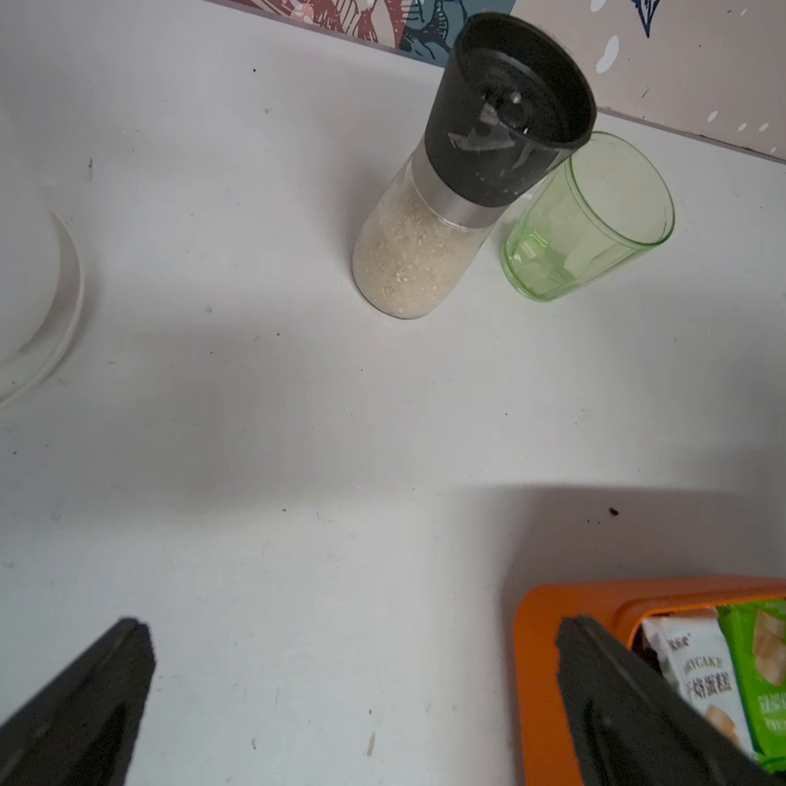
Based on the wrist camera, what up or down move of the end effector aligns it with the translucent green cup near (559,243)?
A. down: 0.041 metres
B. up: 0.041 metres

B

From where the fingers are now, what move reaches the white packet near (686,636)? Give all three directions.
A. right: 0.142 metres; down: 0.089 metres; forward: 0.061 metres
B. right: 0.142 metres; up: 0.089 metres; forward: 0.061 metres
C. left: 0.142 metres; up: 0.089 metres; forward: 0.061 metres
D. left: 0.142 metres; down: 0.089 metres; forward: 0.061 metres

A

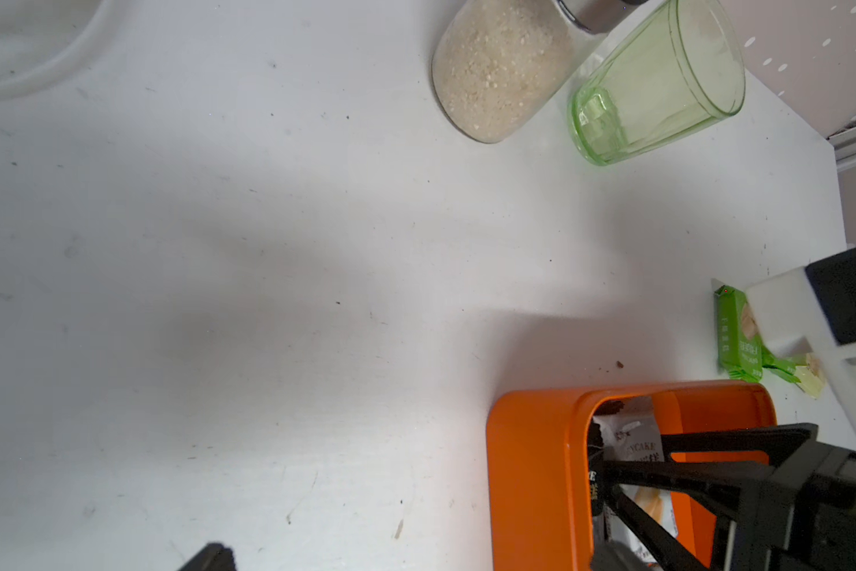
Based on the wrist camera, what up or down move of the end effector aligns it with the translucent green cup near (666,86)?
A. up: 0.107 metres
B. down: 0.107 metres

A

